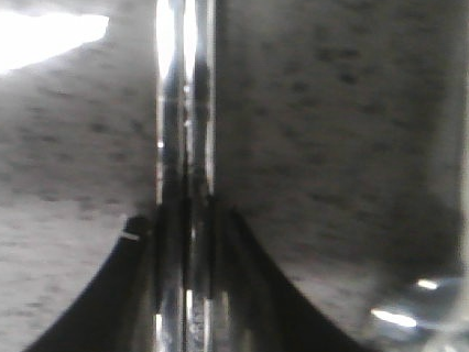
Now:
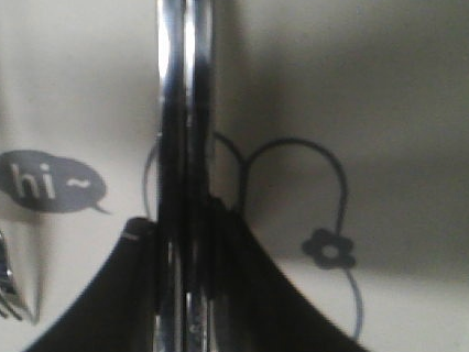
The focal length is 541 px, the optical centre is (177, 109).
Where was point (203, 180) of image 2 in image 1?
moved
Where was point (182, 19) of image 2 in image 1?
moved
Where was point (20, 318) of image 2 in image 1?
out of view
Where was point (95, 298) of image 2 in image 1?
on the gripper
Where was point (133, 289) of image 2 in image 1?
on the gripper
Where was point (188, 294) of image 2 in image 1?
moved
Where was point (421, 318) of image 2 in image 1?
out of view
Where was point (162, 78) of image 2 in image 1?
moved
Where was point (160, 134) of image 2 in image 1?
moved
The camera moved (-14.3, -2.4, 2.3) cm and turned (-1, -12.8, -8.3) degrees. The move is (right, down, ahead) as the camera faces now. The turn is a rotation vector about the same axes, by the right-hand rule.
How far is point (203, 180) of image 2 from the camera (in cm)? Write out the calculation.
Match in image 1: it moved, so can't triangulate
Estimated depth: about 11.8 cm
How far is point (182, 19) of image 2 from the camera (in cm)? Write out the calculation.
Match in image 1: it moved, so can't triangulate
Estimated depth: about 11.0 cm
